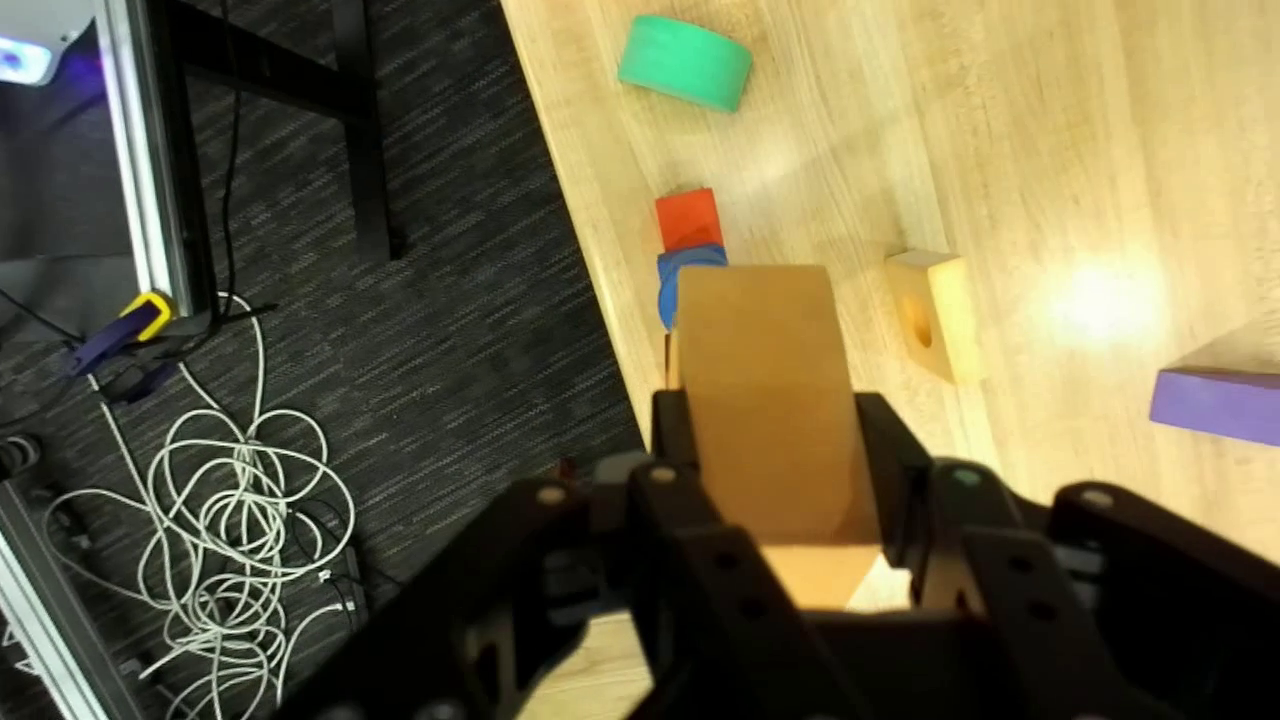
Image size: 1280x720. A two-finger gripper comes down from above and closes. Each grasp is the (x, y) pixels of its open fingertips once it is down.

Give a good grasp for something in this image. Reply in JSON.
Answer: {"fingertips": [[891, 320], [982, 303]]}

